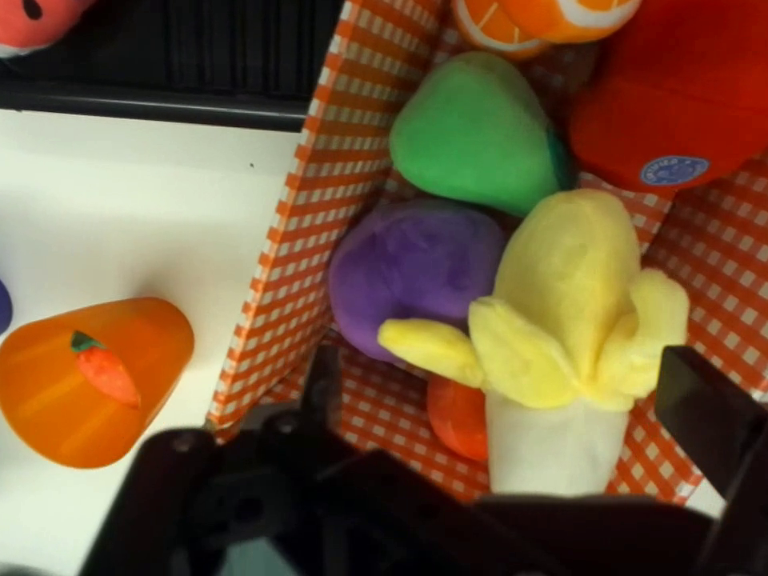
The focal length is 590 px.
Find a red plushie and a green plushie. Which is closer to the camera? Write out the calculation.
Red plushie: at (701, 89), depth ~ 18.8 cm
Green plushie: at (477, 144), depth ~ 22.2 cm
Depths: 18.8 < 22.2
Closer to the camera: red plushie
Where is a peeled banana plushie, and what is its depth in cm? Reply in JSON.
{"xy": [574, 288], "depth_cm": 20.1}
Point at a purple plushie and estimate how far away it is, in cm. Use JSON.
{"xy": [413, 276], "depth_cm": 24.2}
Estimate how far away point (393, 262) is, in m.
0.245
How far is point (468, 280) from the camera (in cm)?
23.9
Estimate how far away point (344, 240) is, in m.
0.269
